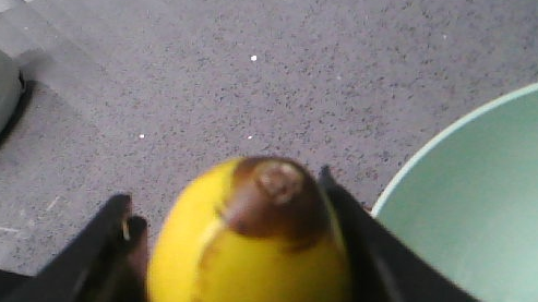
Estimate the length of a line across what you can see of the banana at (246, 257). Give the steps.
Actual span ≈ 3.0 cm
Endpoints: (151, 257), (346, 257)
Span in pixels = 346 - 151 = 195 px
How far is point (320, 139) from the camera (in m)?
0.42
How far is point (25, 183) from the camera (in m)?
0.66
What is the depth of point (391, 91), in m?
0.41
